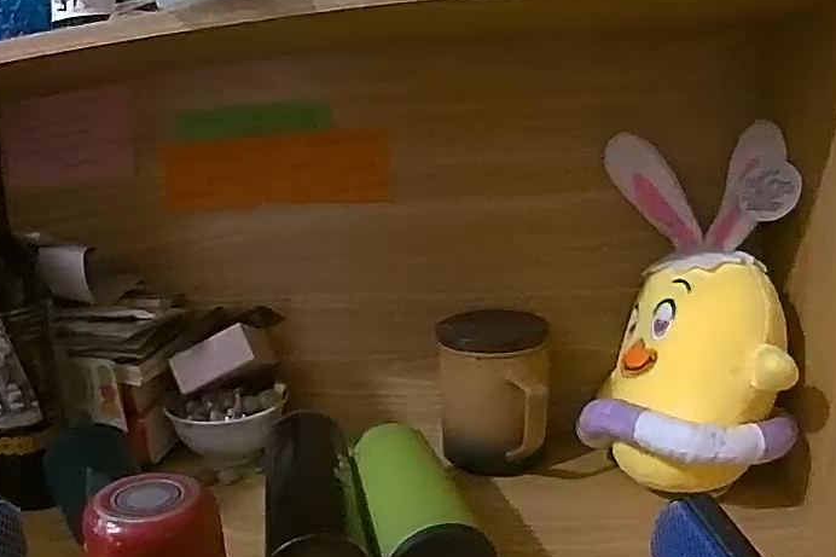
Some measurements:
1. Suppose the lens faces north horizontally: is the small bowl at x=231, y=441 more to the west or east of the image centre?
west
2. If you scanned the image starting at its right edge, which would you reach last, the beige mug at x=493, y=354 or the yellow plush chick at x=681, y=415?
the beige mug
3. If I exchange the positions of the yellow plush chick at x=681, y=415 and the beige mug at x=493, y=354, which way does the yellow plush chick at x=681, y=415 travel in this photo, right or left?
left
